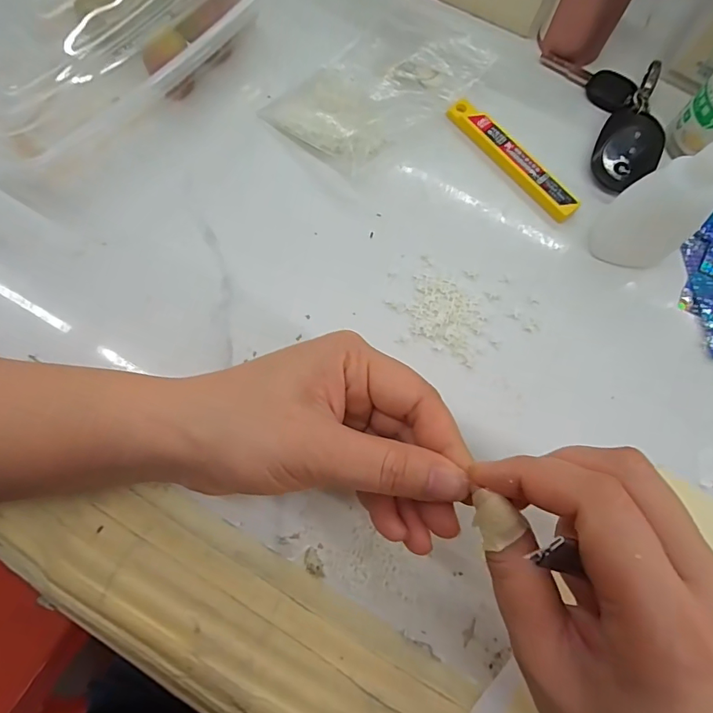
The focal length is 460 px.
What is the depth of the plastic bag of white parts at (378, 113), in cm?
28.8
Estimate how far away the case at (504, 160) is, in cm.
28.4
